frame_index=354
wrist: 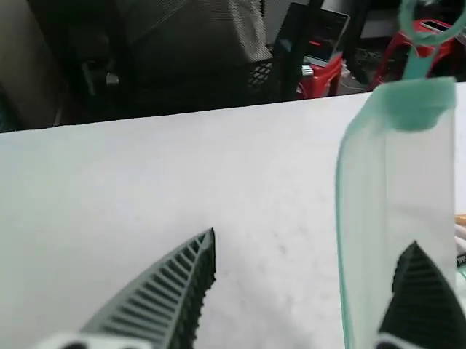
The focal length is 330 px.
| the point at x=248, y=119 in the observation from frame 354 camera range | 49.0 centimetres. |
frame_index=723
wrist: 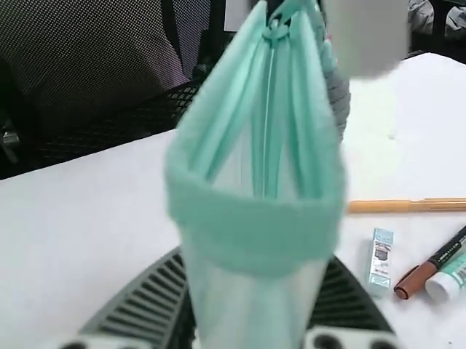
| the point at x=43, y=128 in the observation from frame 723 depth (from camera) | 64.6 centimetres. |
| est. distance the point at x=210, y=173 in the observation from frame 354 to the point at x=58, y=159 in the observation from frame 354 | 20.6 centimetres. |
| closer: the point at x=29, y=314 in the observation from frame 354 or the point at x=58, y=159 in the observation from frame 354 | The point at x=29, y=314 in the observation from frame 354. |
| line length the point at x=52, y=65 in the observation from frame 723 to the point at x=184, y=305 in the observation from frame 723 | 60.2 centimetres. |
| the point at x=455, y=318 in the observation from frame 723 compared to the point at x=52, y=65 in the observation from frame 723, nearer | The point at x=455, y=318 in the observation from frame 723. |
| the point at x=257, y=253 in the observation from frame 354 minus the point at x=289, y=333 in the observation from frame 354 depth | 5.2 centimetres. |
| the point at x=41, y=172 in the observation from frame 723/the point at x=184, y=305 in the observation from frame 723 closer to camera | The point at x=184, y=305 in the observation from frame 723. |
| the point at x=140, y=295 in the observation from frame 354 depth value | 9.2 centimetres. |
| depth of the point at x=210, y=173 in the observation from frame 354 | 41.6 centimetres. |
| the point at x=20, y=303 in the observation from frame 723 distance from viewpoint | 27.8 centimetres. |
